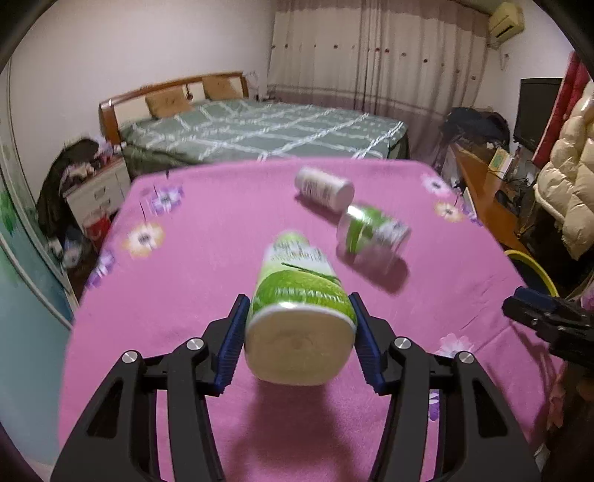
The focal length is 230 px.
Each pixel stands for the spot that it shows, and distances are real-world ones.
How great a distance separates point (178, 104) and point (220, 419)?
2422mm

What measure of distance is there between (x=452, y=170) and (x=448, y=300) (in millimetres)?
1710

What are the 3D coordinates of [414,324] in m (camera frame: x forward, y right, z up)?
(0.185, 0.113, -0.076)

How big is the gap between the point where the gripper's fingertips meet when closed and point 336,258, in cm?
12.9

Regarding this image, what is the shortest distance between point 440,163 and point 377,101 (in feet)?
3.708

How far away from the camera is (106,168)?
1.244 metres

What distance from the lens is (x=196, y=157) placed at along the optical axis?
1.037 m

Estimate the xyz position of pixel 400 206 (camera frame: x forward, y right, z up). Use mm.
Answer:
(333, 168, 60)

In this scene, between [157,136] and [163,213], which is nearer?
[163,213]

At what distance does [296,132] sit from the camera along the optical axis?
4.213 ft

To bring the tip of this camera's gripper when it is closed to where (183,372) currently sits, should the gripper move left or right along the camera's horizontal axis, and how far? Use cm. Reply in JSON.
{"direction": "left", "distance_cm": 3.4}

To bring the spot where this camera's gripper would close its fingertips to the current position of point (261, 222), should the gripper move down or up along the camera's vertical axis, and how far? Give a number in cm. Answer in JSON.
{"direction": "up", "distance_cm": 6.4}

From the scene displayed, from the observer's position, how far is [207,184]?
1.159ft

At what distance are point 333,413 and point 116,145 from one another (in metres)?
2.287

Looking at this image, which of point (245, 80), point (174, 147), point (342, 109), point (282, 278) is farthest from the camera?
point (245, 80)

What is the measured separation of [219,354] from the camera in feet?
0.228

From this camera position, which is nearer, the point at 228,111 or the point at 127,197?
the point at 127,197

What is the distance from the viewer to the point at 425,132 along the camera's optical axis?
228.9 centimetres

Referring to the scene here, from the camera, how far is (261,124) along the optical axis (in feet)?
4.924

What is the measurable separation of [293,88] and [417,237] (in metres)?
3.411

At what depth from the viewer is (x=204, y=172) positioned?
1.228ft

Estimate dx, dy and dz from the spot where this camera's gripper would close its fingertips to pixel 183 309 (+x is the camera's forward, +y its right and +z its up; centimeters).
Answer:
(6.3, -10.5, -2.8)

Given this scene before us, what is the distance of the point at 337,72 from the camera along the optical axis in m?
2.403

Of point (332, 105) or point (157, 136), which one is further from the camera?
point (332, 105)

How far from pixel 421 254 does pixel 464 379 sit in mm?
236

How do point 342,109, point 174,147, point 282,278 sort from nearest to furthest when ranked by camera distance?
point 282,278 < point 174,147 < point 342,109

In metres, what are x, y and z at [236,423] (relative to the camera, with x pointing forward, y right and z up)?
(0.123, -0.042, -0.129)
